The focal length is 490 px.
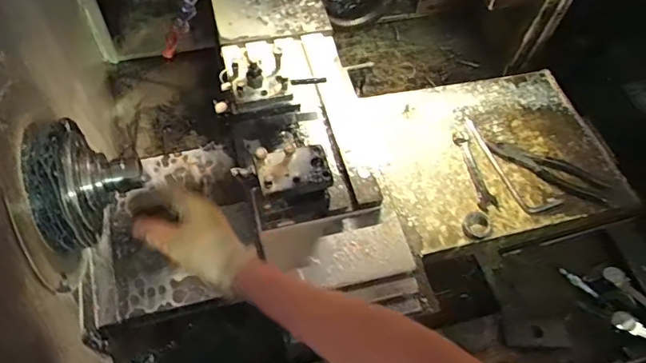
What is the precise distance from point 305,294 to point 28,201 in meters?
0.326

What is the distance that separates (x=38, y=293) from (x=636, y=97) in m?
0.984

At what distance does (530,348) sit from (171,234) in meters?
0.734

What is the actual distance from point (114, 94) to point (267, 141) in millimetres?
630

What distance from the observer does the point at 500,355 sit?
0.919 metres

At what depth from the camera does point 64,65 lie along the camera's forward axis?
0.826 meters

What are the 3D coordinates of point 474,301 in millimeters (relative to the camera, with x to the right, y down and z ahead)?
(309, 246, 993)

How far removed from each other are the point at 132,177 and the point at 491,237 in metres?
0.551

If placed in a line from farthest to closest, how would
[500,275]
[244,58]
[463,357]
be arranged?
[500,275] > [244,58] > [463,357]

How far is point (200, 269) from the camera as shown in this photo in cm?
48.3

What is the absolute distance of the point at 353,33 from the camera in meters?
1.259

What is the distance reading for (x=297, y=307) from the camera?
49.2 centimetres

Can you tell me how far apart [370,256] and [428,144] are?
0.264 m

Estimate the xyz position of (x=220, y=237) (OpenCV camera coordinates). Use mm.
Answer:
(-105, 57, 497)

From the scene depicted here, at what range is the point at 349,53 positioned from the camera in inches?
51.22

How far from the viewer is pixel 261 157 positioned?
0.603 metres

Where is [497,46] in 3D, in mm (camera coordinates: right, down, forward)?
(430, -332, 1198)

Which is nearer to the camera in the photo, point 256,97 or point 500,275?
point 256,97

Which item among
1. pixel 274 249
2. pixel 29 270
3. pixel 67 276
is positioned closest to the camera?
pixel 29 270

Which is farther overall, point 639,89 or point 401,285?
point 639,89

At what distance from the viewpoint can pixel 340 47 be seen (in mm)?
1283

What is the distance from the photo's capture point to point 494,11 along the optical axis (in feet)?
3.542

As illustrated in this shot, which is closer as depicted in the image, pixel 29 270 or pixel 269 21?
pixel 29 270
